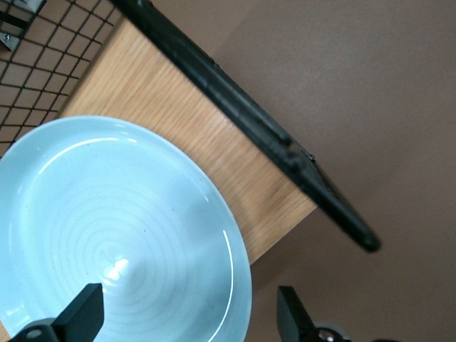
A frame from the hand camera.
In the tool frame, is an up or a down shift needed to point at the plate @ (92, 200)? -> up
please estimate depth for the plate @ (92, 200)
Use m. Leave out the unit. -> 0.193
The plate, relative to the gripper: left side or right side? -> left
